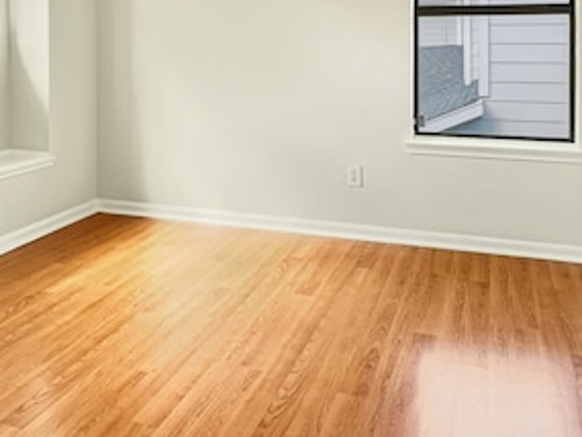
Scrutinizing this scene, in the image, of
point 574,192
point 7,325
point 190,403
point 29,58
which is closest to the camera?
point 190,403

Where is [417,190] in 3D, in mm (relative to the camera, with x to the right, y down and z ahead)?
(782, -180, 3907)

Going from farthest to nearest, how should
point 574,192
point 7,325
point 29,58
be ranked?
point 29,58 → point 574,192 → point 7,325

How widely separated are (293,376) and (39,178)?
2485mm

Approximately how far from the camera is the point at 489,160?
12.2 ft

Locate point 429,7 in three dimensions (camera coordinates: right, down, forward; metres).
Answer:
(0.84, -1.28, 3.72)

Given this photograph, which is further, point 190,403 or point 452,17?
point 452,17

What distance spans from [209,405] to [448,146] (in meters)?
2.17

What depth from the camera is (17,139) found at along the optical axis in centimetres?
434

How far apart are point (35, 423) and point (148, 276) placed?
1.33m

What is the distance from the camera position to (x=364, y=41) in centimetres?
382

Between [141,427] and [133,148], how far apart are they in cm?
276

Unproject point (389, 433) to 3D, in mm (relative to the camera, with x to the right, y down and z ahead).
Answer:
(317, 672, 2123)

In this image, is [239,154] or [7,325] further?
[239,154]

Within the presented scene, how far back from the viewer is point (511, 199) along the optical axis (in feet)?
12.1

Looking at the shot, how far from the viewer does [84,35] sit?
4.42 metres

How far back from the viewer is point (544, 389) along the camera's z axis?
235 centimetres

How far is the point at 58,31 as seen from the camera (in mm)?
4187

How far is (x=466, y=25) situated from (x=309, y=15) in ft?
3.20

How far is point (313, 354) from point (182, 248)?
1535mm

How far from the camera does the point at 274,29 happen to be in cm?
402

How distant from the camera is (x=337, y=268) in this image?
3589 millimetres
